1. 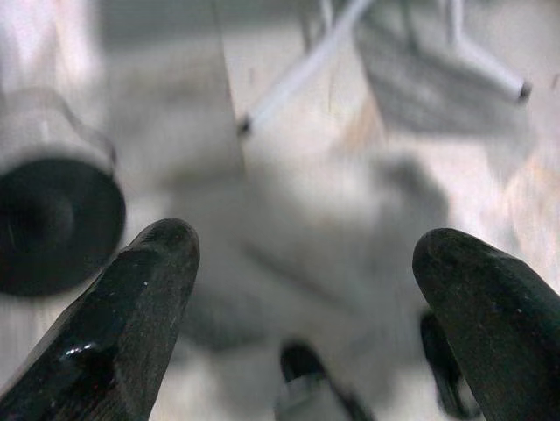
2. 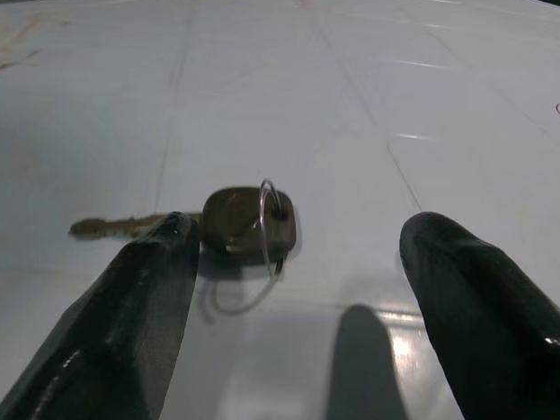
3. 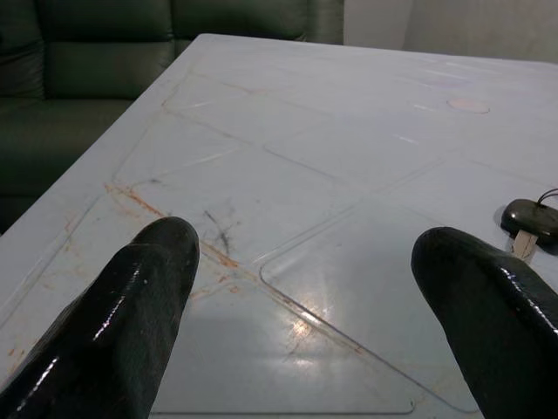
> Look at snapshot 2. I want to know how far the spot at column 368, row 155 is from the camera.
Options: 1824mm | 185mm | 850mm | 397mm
185mm
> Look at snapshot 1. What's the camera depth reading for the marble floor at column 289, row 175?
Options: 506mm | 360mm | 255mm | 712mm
712mm
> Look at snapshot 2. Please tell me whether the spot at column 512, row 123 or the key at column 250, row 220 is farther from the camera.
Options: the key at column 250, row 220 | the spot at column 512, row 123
the spot at column 512, row 123
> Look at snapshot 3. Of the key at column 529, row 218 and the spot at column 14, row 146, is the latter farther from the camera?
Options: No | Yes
Yes
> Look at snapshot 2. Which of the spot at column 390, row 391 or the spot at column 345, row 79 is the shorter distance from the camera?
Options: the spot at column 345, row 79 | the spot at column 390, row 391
the spot at column 390, row 391
